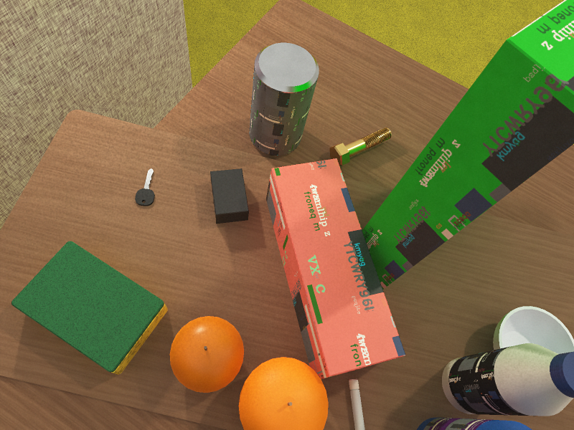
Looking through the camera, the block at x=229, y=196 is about 0.452 m away.
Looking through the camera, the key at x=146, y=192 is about 0.465 m away.
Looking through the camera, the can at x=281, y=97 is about 0.413 m away.
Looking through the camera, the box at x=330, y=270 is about 0.383 m away.
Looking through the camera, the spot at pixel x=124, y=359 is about 0.371 m away.
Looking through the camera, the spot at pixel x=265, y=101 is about 0.428 m away.
